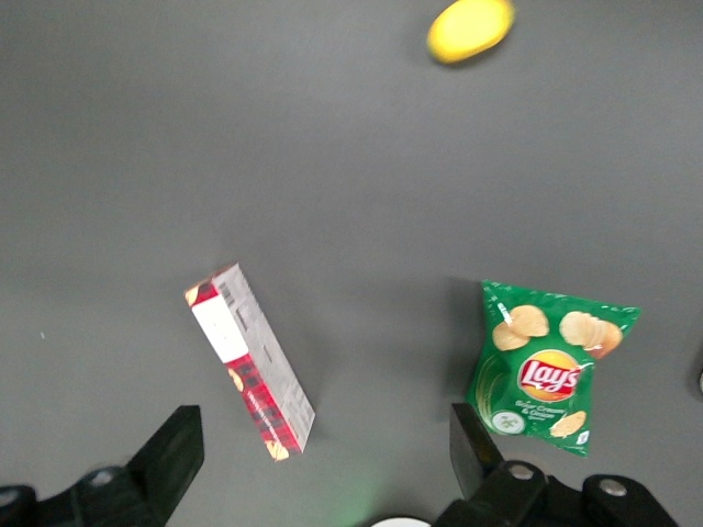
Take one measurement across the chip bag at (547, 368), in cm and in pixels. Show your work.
Physical size ≈ 16.6 cm
Edges: (535, 436), (561, 294)
Size in pixels = sqrt((561 - 535)^2 + (436 - 294)^2) = 144 px
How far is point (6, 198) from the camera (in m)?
0.544
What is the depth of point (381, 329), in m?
0.530
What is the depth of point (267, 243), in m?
0.519
